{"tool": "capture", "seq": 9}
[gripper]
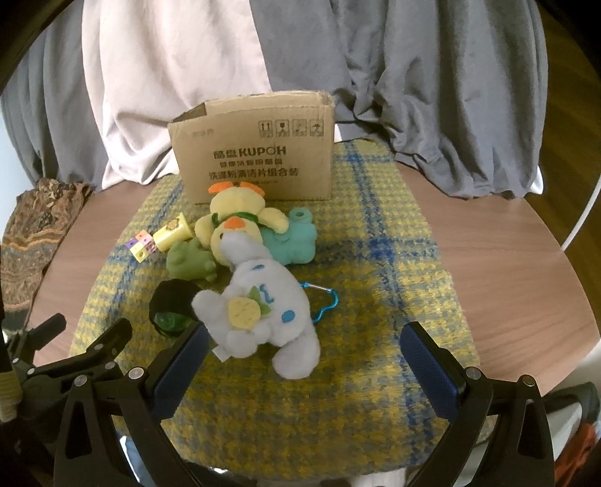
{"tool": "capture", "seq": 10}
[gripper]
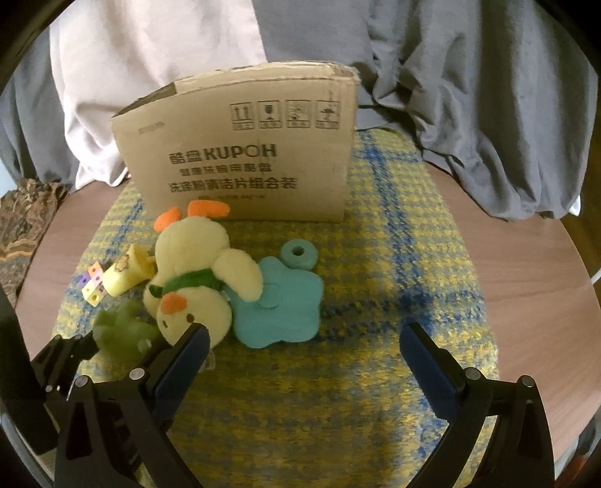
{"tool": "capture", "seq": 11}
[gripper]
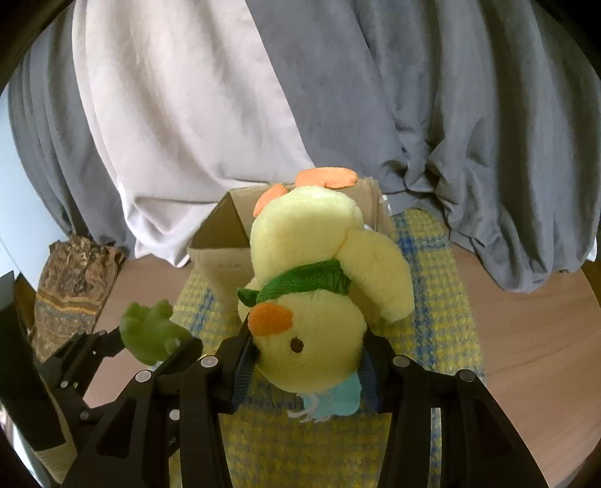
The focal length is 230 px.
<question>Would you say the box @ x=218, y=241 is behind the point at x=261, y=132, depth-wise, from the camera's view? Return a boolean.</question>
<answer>False</answer>
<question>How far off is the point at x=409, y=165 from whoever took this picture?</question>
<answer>Approximately 36.3cm.</answer>
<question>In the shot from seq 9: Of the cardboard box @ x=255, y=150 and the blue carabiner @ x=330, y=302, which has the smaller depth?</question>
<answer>The blue carabiner, by the look of it.</answer>
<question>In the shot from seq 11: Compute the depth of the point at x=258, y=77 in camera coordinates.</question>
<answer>Looks like 32.4cm.</answer>
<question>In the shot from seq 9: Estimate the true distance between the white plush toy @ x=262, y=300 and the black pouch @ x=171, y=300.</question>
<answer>roughly 8.4cm</answer>
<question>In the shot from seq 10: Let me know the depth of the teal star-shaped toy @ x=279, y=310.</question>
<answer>The teal star-shaped toy @ x=279, y=310 sits about 16.3cm away.</answer>
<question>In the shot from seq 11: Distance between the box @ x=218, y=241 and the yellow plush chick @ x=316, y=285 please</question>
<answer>I'd say 26.4cm.</answer>
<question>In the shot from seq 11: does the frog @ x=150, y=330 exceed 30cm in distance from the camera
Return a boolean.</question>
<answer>False</answer>
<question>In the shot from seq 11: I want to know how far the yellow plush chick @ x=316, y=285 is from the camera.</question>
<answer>9.7cm or so.</answer>
